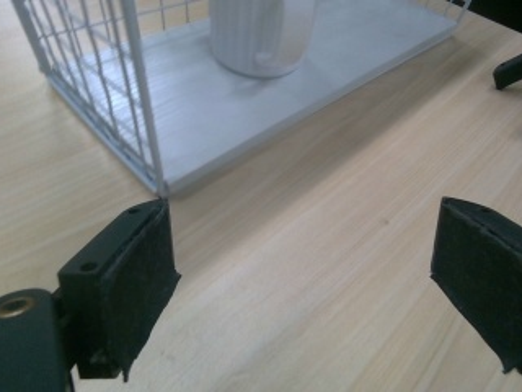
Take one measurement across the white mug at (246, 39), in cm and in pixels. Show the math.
Real size ~ 7.7 cm
Edge pixels: (211, 39), (309, 39)
Size in the image = 309 - 211 = 98 px
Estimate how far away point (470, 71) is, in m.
0.367
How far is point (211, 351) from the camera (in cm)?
16.6
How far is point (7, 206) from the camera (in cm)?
20.0
